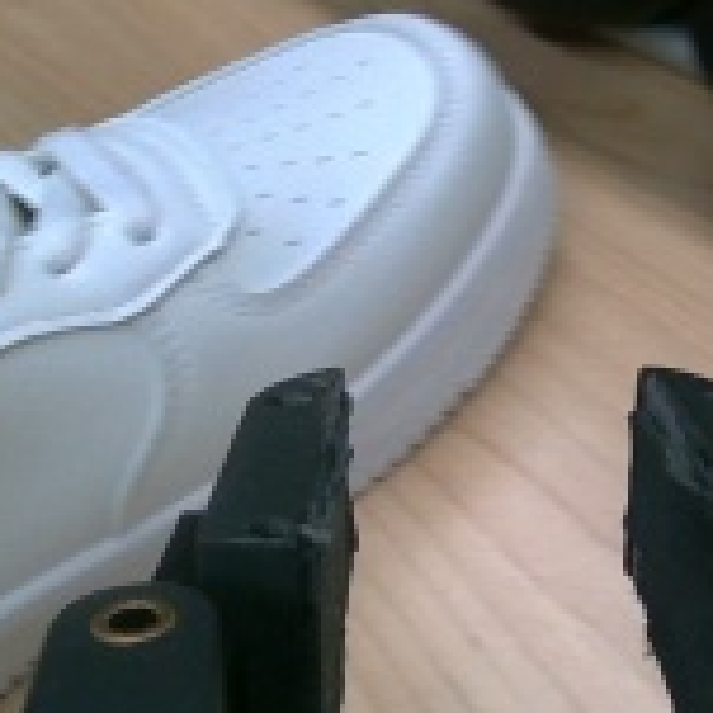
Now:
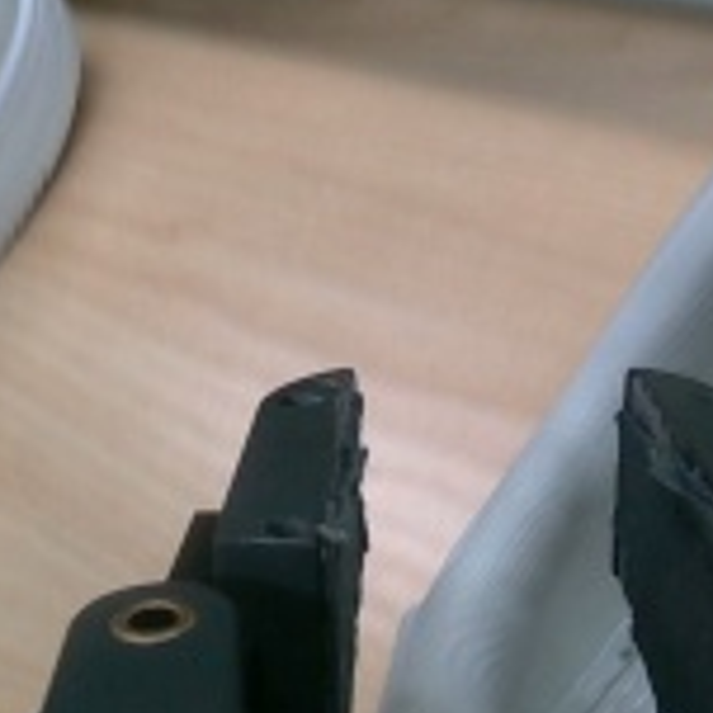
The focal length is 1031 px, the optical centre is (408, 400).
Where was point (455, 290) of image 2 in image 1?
out of view
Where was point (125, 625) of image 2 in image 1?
on the gripper
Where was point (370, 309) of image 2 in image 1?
out of view
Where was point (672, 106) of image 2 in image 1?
out of view
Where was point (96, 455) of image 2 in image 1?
out of view
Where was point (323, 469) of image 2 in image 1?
on the gripper
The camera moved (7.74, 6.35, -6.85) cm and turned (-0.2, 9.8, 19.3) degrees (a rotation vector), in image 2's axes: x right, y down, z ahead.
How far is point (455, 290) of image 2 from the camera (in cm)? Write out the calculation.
Same point in image 1: out of view, so can't triangulate
Depth by eye ≈ 24.1 cm
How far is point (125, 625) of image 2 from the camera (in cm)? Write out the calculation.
Same point in image 1: it moves with the camera, so can't triangulate
Depth by eye ≈ 7.0 cm
